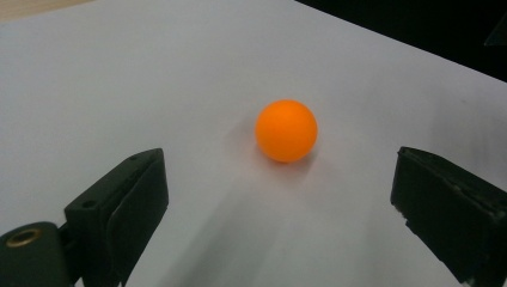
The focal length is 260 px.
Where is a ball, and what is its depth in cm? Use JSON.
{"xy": [285, 130], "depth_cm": 15.2}
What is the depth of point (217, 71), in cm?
23.4
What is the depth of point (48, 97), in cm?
18.4
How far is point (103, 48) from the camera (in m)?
0.232
